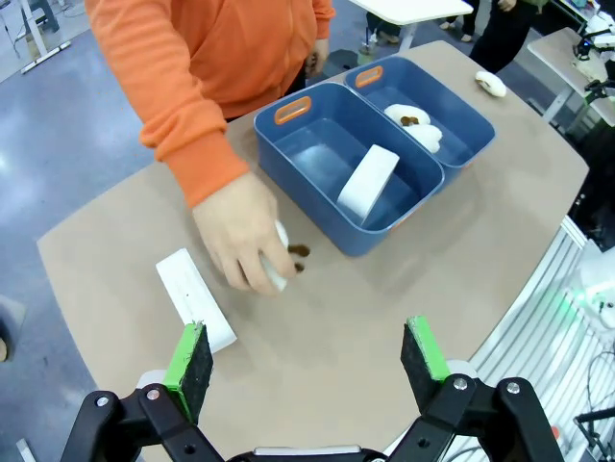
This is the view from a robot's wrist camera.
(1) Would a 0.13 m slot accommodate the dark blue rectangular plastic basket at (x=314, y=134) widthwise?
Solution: no
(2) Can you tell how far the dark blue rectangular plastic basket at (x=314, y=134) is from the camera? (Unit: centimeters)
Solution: 64.1 cm
